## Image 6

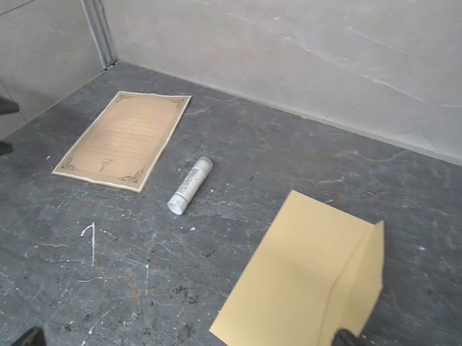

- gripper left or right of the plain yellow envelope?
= left
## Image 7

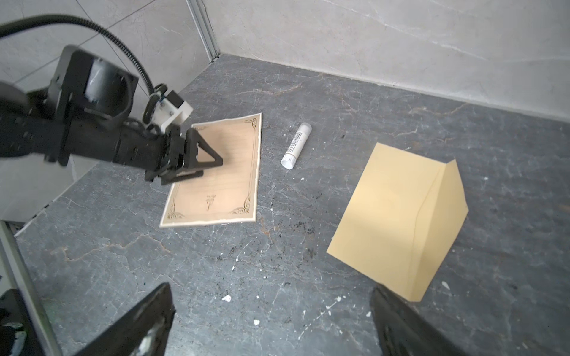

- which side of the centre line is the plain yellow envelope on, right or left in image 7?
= right
